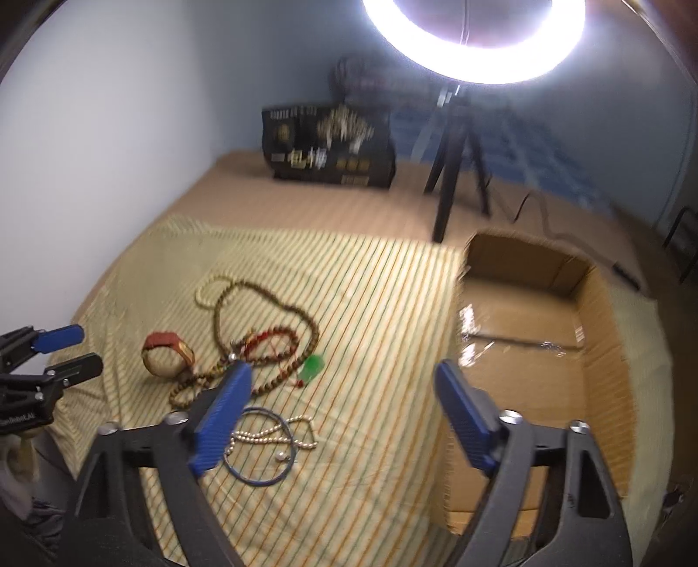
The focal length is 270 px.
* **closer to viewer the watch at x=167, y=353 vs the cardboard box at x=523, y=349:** The cardboard box.
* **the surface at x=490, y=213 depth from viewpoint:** 36.6 centimetres.
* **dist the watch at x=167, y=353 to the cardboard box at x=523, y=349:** 38.0 centimetres.
